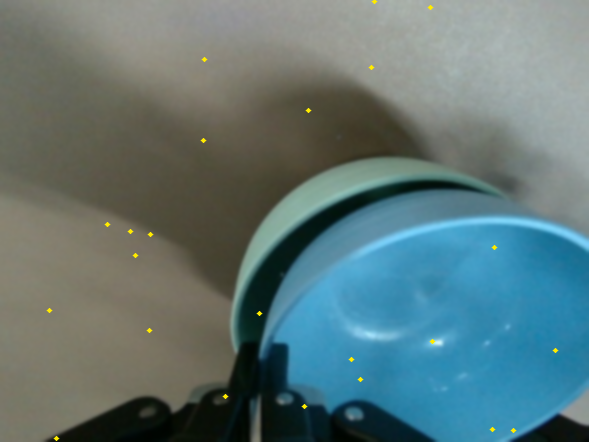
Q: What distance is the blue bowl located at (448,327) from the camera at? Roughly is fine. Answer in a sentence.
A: From where the picture was taken, the blue bowl located at (448,327) is about 20 centimetres away.
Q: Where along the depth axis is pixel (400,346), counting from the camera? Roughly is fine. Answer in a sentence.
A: The distance between the camera and pixel (400,346) comes out to 20 centimetres.
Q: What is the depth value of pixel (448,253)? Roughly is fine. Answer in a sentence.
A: Pixel (448,253) is at a depth of 19 centimetres.
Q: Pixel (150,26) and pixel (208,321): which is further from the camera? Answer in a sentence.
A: Of pixel (150,26) and pixel (208,321), the more distant from the viewpoint is pixel (208,321).
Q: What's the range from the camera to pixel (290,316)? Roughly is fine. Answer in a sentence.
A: Pixel (290,316) is at a depth of 17 centimetres.
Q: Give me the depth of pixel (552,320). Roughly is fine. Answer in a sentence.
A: Pixel (552,320) lies at roughly 16 centimetres from the camera.
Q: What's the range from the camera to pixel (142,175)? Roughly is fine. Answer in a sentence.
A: The camera sees pixel (142,175) at a depth of 19 centimetres.
